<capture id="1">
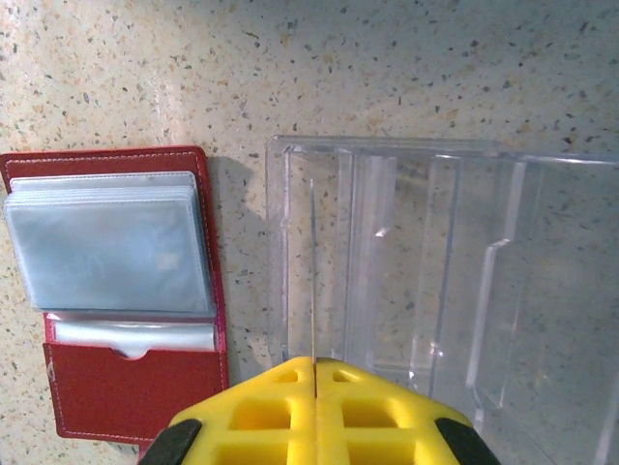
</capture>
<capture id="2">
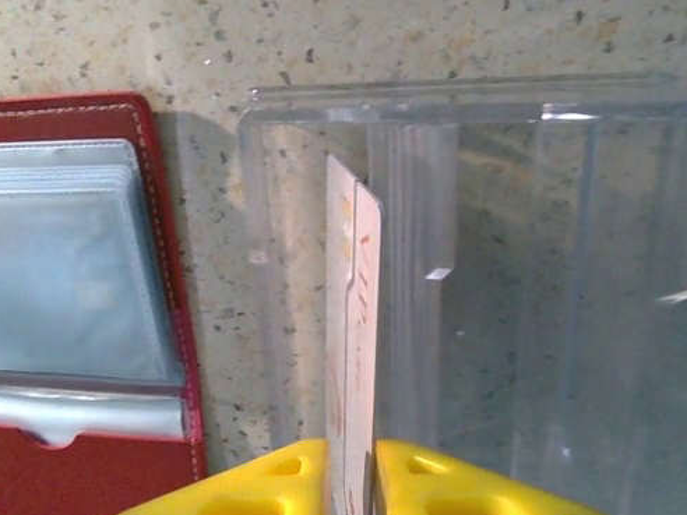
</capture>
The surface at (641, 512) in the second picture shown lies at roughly 146 millimetres from the camera.
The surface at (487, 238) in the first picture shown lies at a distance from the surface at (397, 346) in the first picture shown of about 64 millimetres.
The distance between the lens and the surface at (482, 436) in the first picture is 184 millimetres.
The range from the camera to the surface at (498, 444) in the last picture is 147 millimetres.
